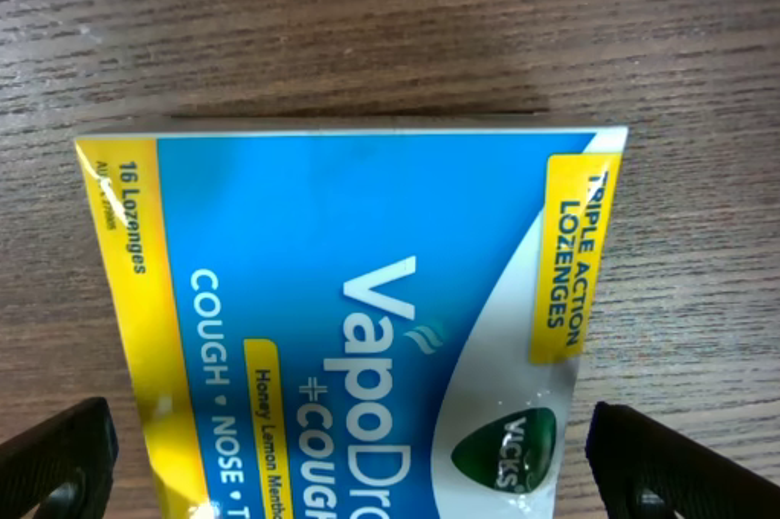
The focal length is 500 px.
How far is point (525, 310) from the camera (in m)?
0.077
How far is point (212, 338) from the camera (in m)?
0.079
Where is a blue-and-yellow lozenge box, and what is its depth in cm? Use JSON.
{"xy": [356, 353], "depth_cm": 7.9}
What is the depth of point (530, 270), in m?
0.075
